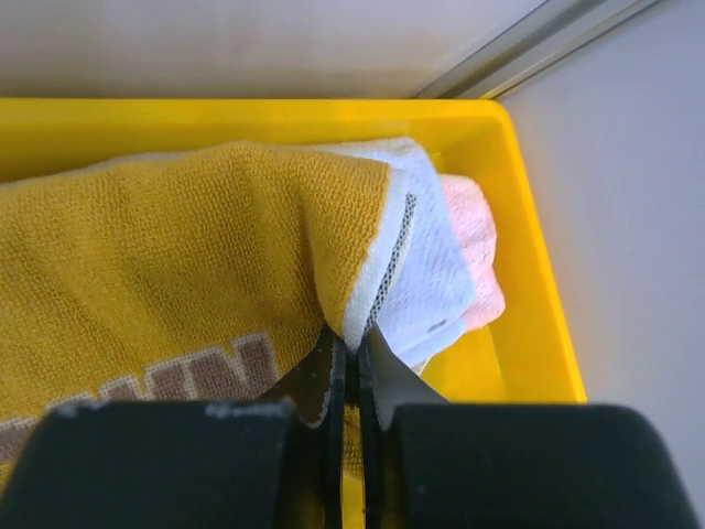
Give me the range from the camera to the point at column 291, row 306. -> 14.3 centimeters
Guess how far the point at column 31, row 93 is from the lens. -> 17.7 centimeters
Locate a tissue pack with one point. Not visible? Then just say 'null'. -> null
